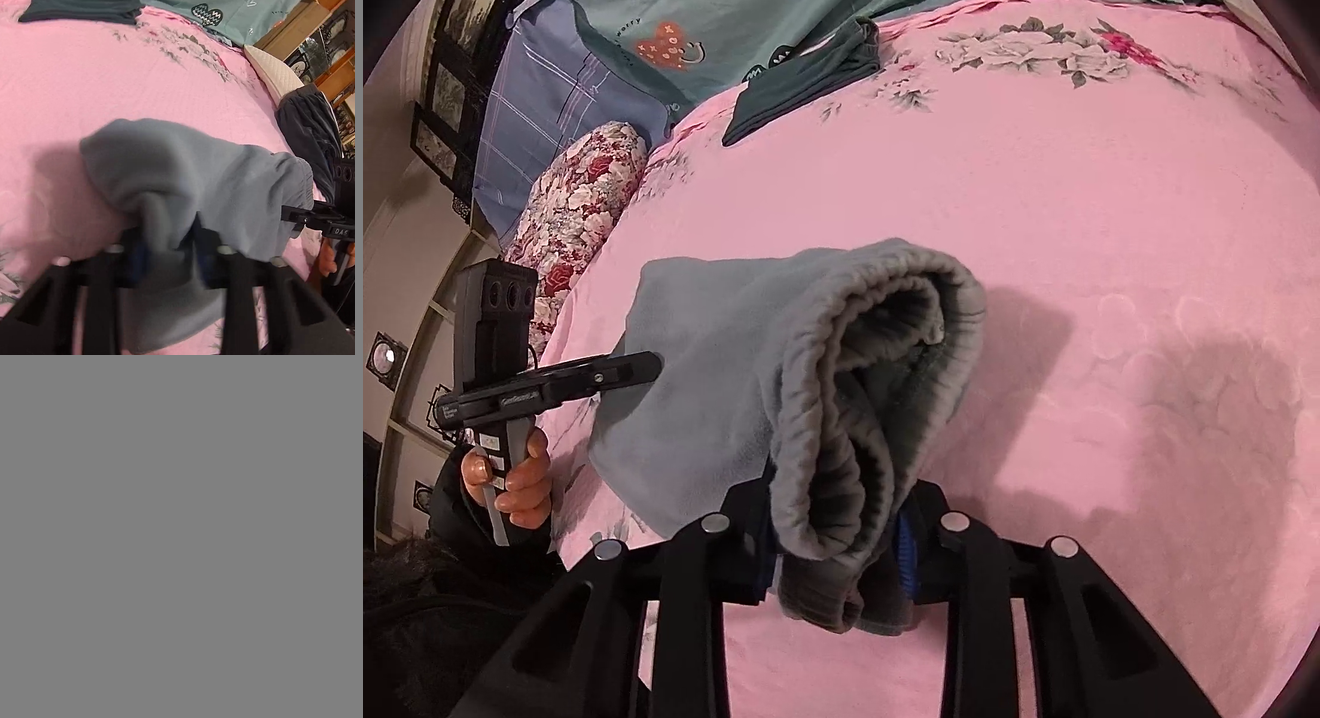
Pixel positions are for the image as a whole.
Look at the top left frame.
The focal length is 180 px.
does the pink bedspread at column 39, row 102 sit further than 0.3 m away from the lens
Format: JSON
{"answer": false}
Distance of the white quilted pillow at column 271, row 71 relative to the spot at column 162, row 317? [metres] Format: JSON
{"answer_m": 0.827}
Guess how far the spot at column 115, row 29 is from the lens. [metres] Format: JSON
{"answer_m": 0.229}
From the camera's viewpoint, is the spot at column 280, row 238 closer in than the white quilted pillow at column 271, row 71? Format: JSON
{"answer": true}
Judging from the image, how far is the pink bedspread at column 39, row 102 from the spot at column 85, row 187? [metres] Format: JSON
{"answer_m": 0.098}
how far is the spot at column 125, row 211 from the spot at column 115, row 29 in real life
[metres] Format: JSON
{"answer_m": 0.323}
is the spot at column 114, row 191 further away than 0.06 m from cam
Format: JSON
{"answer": true}
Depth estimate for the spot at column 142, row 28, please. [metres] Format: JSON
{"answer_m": 0.277}
